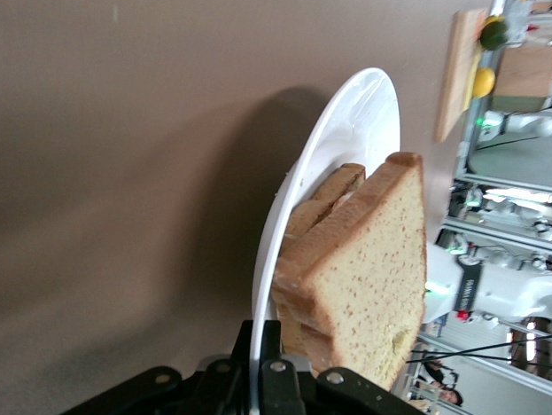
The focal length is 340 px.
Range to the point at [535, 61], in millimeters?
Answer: approx. 2308 millimeters
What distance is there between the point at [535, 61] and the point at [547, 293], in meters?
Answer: approx. 2.353 meters
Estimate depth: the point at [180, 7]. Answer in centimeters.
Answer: approx. 12.6 centimeters
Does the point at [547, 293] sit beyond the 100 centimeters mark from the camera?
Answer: no
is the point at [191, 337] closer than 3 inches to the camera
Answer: no
